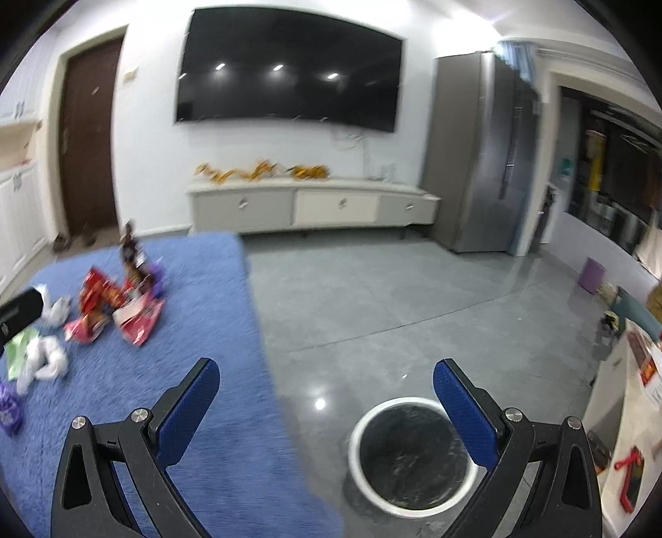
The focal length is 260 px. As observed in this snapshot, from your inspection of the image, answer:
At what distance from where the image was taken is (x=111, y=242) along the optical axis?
1479 millimetres

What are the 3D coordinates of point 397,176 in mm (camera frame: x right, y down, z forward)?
(592, -946, 1926)

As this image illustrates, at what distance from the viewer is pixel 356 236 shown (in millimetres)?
1845

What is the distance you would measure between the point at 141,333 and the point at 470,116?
2132mm

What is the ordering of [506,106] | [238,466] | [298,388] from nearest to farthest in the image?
[238,466], [298,388], [506,106]

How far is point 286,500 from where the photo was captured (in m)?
0.135

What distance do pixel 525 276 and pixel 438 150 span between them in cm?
129.4

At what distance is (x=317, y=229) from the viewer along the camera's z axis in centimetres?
189.5

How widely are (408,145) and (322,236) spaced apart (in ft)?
3.597

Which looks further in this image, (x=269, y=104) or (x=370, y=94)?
(x=370, y=94)

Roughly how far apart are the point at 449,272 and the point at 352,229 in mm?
840

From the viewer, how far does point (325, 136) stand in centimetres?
155.2

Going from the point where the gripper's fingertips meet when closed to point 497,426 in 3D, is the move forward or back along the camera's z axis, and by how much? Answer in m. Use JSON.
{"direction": "back", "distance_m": 0.069}

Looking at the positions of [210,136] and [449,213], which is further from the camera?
[449,213]

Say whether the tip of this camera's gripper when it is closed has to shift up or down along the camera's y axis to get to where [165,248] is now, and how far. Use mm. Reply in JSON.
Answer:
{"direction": "up", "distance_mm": 118}

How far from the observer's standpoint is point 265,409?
0.659 feet

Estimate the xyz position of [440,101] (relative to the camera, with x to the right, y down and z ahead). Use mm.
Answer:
(939, -1549, 1518)

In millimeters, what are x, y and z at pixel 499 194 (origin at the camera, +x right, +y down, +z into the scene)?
(1433, -781, 1644)

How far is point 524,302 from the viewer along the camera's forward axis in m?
1.304

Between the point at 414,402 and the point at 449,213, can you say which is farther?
the point at 449,213

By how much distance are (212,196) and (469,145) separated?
178.5 centimetres

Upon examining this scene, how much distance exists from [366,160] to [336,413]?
68.88 inches

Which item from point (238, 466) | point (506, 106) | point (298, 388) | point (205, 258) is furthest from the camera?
point (506, 106)

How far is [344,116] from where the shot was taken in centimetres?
145.3

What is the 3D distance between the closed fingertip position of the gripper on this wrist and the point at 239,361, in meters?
0.150

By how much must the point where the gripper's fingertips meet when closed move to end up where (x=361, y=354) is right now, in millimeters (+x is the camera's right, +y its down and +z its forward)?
(124, 200, 756)

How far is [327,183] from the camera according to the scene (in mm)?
1531
